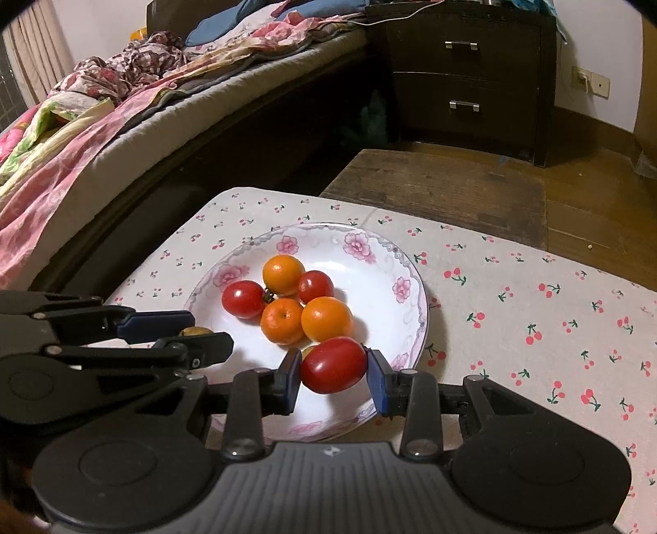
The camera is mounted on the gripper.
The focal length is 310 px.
How far does the spot at (140, 248) lie from the point of view of this shot? 0.359 m
How far away does the spot at (501, 109) sit from the point where this was shot? 0.687 m
Taking the spot at (508, 334) as the reference, how far behind it is the spot at (270, 26) in depth? 0.357 m
